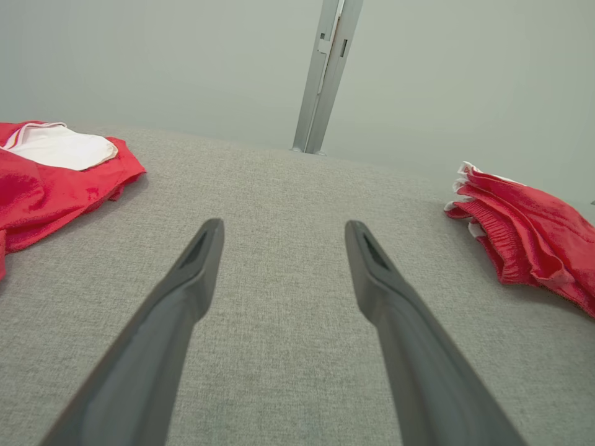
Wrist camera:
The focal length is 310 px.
The estimated depth of the surface at [297, 418] from the camera is 164 millimeters.
From the lens, the surface at [389, 96] is about 722 millimeters away.
The camera is separated from the surface at [305, 15] by 604 millimeters.
The estimated depth of the surface at [444, 159] from the camera is 843 millimeters.
The camera is separated from the surface at [371, 24] by 626 millimeters.
